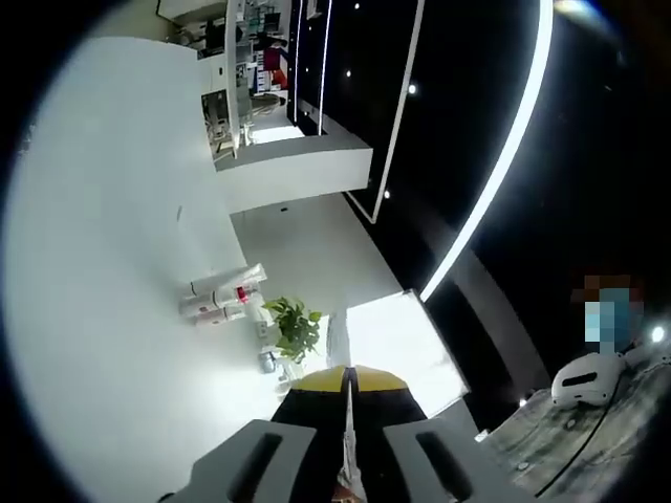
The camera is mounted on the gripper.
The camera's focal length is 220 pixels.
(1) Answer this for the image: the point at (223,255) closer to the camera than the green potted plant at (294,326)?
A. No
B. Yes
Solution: B.
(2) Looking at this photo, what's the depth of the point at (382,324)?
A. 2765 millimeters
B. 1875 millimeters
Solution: A.
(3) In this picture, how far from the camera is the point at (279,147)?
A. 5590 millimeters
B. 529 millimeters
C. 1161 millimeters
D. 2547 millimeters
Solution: D.
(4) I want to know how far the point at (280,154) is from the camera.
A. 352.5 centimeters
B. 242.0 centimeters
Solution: B.
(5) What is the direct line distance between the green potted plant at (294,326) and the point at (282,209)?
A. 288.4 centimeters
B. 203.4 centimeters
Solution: A.
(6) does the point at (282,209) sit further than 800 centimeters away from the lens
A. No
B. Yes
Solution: A.
